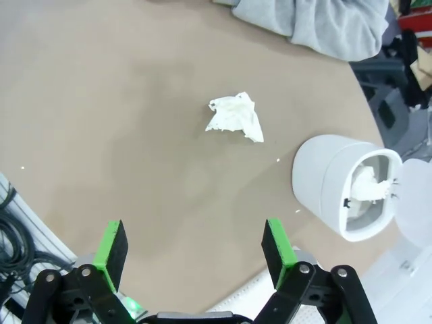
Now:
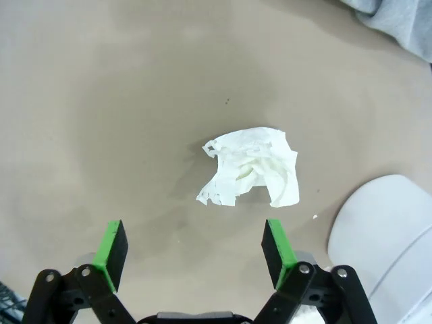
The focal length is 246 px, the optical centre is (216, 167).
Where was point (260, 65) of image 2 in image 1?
[236, 67]
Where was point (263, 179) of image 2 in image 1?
[241, 122]
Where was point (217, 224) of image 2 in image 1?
[215, 158]
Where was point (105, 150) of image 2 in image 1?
[156, 106]
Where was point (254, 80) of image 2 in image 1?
[233, 74]
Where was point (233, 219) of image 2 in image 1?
[225, 154]
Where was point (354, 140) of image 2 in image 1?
[294, 108]
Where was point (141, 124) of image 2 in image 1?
[177, 93]
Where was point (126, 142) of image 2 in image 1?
[168, 103]
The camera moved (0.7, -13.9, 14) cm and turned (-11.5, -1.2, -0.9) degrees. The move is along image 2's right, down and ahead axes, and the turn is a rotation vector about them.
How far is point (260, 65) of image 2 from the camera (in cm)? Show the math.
Same point in image 1: (236, 67)
Lens distortion: too large to triangulate
Estimated depth ~ 16.1 cm
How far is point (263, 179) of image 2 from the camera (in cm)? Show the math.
Same point in image 1: (241, 122)
Lens distortion: small
With the camera's turn undone = (241, 122) rotated by (11.5, 1.2, 0.9) degrees = (249, 69)
Parallax in y = 69 - 179 = -110 px
Pixels from centre = 69 - 167 = -98 px
Depth = (focal length * move down - pixels from centre * move ahead) / parallax = (246 * (-13.9) - (-98) * 14) / (-110) = (-3419.4 - (-1372)) / (-110) = -2047.4 / (-110) = 18.6 cm
